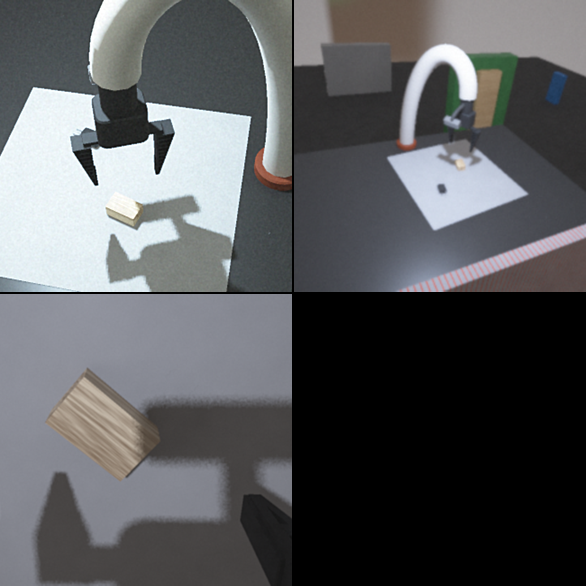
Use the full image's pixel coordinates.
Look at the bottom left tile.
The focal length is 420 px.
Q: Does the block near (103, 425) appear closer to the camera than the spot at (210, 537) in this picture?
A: yes
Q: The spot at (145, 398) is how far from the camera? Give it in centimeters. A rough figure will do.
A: 24
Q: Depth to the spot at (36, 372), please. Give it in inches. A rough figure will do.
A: 9
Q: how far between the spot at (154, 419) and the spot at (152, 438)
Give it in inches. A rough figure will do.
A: 1
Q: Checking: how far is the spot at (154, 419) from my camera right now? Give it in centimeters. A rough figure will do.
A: 24
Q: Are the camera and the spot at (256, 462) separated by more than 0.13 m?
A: yes
